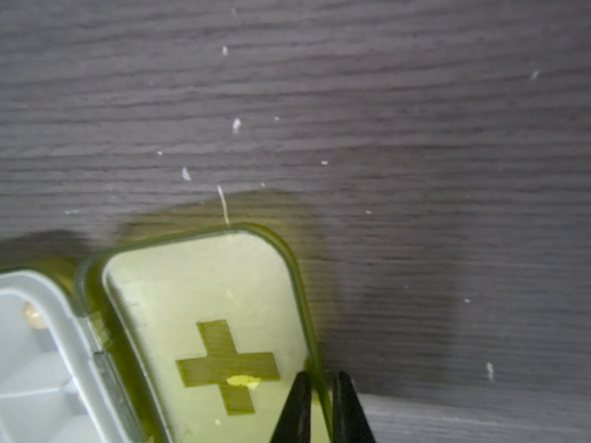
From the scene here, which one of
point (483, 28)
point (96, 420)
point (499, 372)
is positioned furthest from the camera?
point (96, 420)

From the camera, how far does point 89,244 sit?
10.6 centimetres

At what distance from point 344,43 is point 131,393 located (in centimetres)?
12.4

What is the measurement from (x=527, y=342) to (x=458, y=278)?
0.028 m

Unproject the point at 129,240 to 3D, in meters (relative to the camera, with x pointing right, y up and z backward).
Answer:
(-0.053, -0.006, -0.102)

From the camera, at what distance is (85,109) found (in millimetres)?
91

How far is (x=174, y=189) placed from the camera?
92 mm

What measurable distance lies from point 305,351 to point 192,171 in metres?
0.063

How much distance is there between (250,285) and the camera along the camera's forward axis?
0.310ft

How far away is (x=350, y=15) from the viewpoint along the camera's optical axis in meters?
0.067

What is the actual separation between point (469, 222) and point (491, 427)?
0.221 ft

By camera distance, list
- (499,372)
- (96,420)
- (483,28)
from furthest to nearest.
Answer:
(96,420) > (499,372) > (483,28)

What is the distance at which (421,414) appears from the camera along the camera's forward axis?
3.74 inches

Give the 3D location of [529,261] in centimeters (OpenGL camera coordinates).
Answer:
(6.4, -1.0, -7.2)

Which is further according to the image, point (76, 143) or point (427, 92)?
point (76, 143)

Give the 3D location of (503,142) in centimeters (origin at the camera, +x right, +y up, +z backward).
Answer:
(5.1, 1.8, -6.6)

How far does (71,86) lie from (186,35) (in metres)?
0.037

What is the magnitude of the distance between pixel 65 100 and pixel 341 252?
0.089 meters

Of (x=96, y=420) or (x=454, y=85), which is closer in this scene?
(x=454, y=85)

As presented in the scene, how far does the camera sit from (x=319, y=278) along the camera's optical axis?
9.0 centimetres

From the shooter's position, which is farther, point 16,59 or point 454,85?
point 16,59

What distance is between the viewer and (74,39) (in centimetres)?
8.6

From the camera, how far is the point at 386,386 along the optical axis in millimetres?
96
